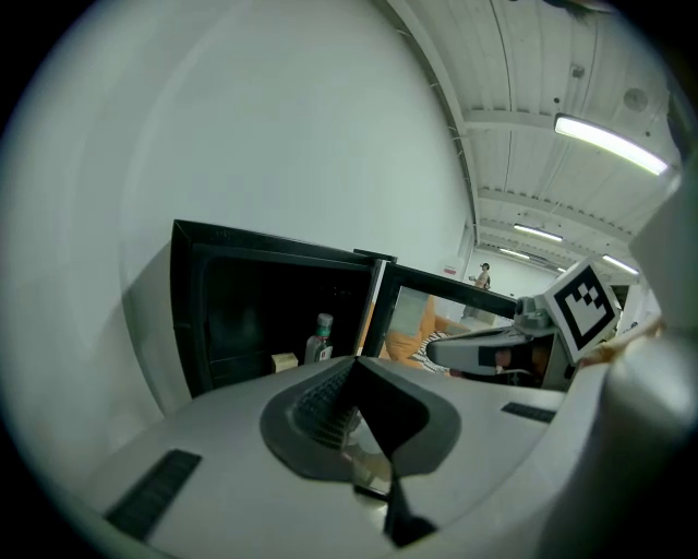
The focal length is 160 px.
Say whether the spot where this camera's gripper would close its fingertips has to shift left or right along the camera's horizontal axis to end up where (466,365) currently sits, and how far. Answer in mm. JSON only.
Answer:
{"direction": "right", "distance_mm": 100}

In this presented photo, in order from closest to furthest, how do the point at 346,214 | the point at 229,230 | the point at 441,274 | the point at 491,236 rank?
the point at 229,230, the point at 346,214, the point at 441,274, the point at 491,236

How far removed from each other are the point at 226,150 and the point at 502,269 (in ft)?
20.561

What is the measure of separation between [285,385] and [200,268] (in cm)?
15.7

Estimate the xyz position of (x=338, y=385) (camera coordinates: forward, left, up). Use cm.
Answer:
(8.5, 0.8, -6.3)

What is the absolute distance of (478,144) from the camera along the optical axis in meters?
1.529

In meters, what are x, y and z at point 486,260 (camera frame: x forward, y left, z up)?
(4.410, -4.282, 0.537)

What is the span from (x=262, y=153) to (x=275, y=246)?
0.428 m

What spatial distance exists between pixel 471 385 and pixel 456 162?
273.7 centimetres

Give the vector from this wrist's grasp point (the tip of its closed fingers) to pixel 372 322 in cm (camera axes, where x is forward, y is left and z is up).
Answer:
(26.6, -3.8, -5.3)

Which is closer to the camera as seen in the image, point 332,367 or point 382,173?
point 332,367

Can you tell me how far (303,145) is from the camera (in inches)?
18.68

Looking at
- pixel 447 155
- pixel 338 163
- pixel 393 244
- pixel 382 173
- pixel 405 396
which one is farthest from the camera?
pixel 447 155

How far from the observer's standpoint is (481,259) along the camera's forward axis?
4502 millimetres

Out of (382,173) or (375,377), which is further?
(382,173)

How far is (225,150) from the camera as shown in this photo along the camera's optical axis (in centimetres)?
31.7

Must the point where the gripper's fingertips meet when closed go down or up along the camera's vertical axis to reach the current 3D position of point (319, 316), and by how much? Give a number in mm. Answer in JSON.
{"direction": "down", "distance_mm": 45}

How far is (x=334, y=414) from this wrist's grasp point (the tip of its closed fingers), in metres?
0.045

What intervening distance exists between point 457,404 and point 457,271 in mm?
2575

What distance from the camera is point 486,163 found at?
1.817 m

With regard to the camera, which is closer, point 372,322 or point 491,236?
point 372,322

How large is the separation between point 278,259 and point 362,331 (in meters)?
0.305

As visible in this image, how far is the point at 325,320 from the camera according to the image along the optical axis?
1.318 ft

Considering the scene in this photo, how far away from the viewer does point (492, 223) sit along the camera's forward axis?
3.636 meters

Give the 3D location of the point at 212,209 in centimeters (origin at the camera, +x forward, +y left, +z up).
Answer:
(35.2, 38.5, 18.7)

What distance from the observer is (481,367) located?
0.121 meters

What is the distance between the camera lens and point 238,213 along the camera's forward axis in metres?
0.409
